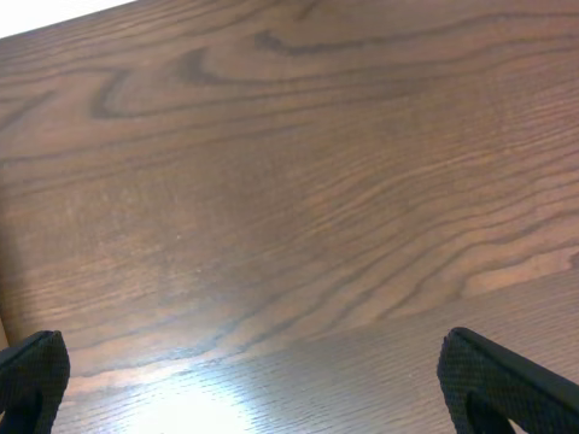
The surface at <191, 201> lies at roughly 0.351 m from the camera.
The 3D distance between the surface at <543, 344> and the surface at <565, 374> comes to 0.031 m.
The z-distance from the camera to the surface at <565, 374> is 0.366 m.
